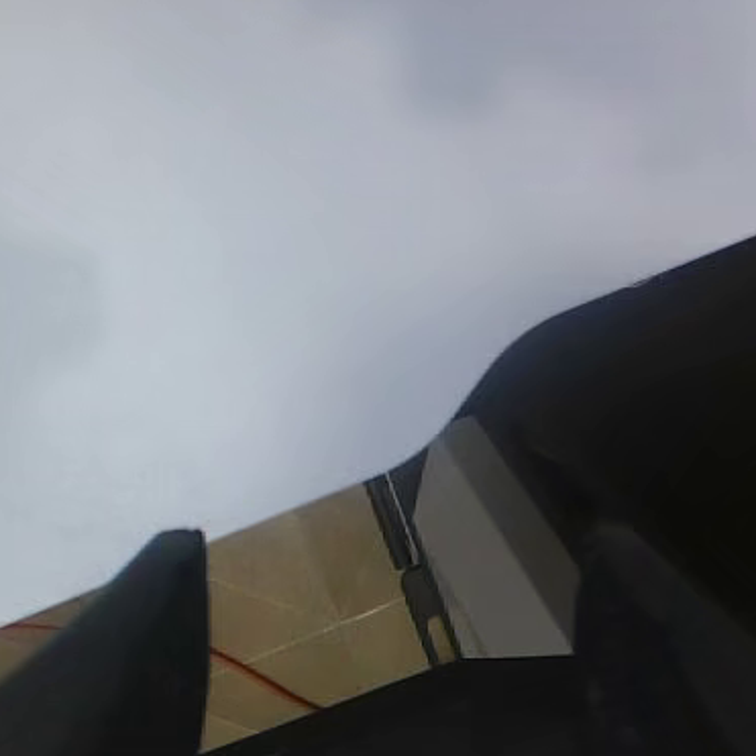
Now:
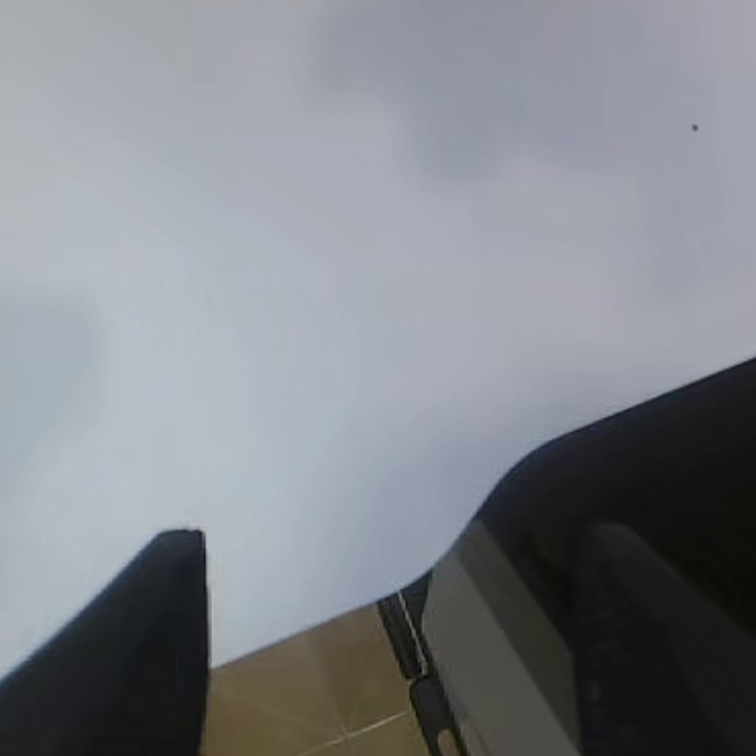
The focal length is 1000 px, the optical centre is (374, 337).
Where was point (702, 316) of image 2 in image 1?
[706, 194]
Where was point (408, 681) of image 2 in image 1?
[399, 571]
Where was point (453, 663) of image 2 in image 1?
[442, 553]
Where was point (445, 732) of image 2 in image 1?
[435, 618]
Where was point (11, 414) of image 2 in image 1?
out of view
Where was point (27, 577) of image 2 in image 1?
[7, 457]
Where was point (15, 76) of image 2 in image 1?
out of view
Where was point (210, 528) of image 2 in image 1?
[194, 410]
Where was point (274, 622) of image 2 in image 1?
[260, 504]
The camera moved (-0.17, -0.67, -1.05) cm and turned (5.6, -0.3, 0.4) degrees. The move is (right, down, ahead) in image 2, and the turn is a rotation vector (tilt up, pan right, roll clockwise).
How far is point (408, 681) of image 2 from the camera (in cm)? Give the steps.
In image 1: (399, 571)
Lens distortion: small
Corrected for the turn = (399, 571) rotated by (-5.6, 0.3, -0.4) degrees = (407, 677)
Disparity in y = 677 − 681 = -4 px, too small to triangulate
Depth ≈ 91.3 cm
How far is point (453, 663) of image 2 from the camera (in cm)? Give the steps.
In image 1: (442, 553)
Lens distortion: small
Corrected for the turn = (442, 553) rotated by (-5.6, 0.3, -0.4) degrees = (451, 657)
Disparity in y = 657 − 663 = -6 px, too small to triangulate
Depth ≈ 83.7 cm
